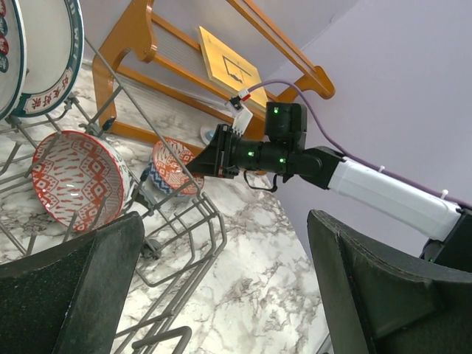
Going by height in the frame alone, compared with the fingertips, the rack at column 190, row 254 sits lower.
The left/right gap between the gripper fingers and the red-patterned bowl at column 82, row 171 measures 192mm left.
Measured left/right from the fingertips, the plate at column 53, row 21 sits 183mm left.
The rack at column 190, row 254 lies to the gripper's left.
